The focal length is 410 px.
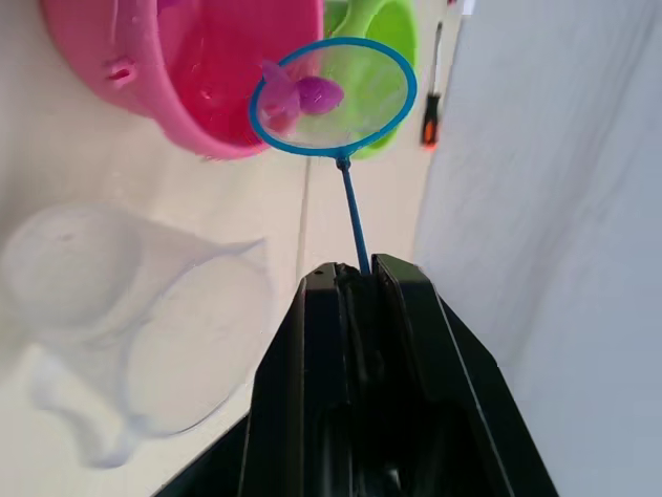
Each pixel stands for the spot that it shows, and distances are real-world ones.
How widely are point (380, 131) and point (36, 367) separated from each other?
21.9 cm

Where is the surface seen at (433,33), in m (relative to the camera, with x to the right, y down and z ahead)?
(0.140, -0.293, 0.552)

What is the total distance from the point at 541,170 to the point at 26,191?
688mm

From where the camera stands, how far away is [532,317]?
751 mm

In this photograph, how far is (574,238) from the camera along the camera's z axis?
2.223 feet

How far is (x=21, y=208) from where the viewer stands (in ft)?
0.650

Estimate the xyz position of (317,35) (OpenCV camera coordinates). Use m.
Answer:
(-0.007, -0.115, 0.219)

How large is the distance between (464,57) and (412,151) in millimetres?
183

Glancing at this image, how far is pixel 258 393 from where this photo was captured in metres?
0.061

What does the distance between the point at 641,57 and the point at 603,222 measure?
0.793 feet

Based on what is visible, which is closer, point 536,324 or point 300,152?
point 300,152

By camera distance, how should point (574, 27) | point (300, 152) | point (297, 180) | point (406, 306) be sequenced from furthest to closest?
point (574, 27)
point (297, 180)
point (300, 152)
point (406, 306)

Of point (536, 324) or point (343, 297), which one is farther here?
point (536, 324)

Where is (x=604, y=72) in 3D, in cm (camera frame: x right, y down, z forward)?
(39.8, -25.5, 58.8)

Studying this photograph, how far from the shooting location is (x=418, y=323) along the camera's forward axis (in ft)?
0.209

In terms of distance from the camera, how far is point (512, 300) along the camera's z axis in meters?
0.761

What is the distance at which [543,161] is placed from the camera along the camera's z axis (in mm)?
662

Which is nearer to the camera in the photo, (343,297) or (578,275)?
(343,297)

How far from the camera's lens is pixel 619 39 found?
56.7 cm

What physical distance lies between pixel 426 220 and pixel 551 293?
255mm

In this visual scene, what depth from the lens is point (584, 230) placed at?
0.666 m

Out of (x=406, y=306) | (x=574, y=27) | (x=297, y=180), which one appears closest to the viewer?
(x=406, y=306)

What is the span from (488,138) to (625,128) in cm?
19.2
